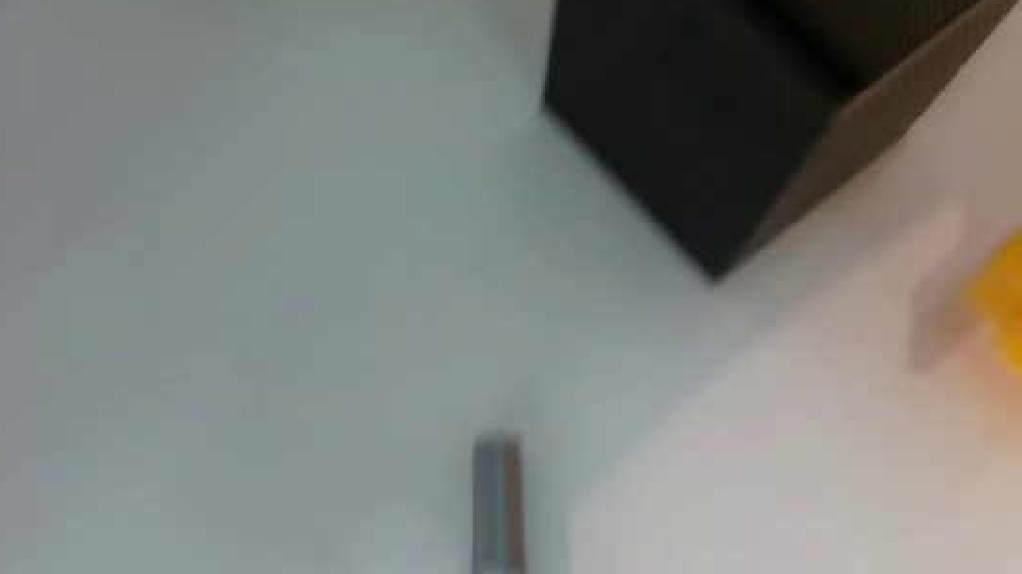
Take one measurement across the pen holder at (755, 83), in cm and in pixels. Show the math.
Real span ≈ 9.5 cm
Opposite edges: (543, 102), (932, 102)
Span in the image = 932 − 543 = 389 px
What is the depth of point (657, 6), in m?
0.232
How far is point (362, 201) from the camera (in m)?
0.322
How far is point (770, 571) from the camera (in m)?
0.295
